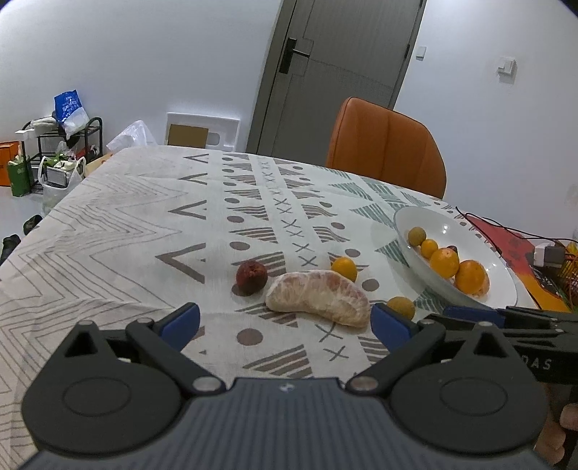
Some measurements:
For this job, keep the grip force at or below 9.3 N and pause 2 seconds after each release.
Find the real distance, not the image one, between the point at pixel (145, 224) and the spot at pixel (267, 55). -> 150.2 cm.
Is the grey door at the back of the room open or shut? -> Shut
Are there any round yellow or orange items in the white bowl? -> Yes, there are yellow and orange round items in the white bowl.
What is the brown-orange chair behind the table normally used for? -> It is normally used for sitting on.
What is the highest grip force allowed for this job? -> 9.3 N
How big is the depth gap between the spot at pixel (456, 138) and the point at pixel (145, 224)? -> 82.0 cm.
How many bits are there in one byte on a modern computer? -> Eight bits
